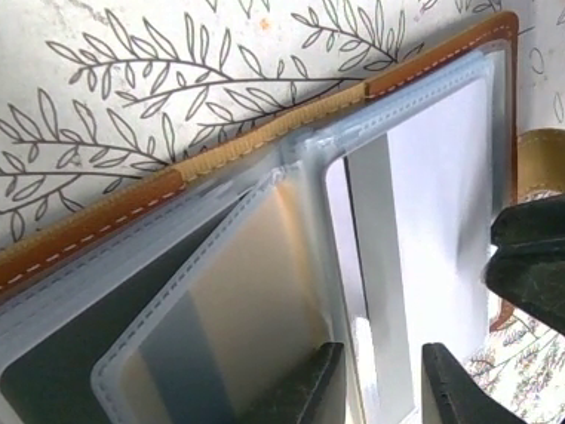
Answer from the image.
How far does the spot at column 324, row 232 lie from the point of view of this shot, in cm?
13.2
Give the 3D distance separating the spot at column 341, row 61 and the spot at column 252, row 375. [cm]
6.8
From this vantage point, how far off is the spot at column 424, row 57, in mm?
147
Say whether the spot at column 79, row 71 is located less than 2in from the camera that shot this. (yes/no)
No.
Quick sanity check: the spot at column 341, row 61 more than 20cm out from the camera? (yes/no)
No.
